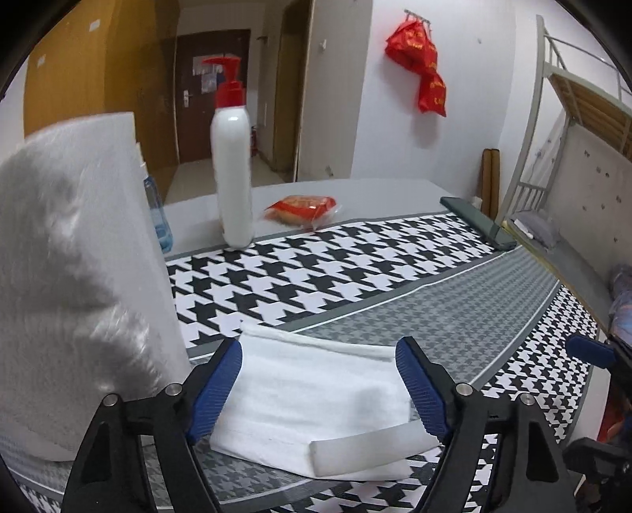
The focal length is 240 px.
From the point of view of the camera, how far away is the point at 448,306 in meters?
0.210

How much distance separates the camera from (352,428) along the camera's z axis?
123mm

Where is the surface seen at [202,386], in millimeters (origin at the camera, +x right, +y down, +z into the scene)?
(-40, 39, 72)

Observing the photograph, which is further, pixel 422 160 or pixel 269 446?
pixel 422 160

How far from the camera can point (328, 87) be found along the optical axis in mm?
1205

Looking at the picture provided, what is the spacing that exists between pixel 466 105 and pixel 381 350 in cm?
192.6

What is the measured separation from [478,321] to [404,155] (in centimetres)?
141.7

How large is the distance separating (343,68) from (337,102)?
23.6cm

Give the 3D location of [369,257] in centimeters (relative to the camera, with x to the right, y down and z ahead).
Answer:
(5.7, -1.8, 25.9)

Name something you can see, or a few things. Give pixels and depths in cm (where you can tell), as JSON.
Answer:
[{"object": "folded white towel", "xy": [316, 410], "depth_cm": 12.9}, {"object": "houndstooth cloth", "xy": [335, 272], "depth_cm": 23.6}, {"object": "foam block", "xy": [79, 276]}]

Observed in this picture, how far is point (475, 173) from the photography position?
66.38 inches

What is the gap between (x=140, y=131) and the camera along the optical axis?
1.137 m

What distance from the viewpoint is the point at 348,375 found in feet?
0.496

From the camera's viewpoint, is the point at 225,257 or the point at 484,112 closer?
the point at 225,257

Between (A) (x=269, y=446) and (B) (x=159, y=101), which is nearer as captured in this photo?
(A) (x=269, y=446)

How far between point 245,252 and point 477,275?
0.907 ft

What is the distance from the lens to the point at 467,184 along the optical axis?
172.7cm

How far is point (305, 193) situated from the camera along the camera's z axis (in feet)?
1.211
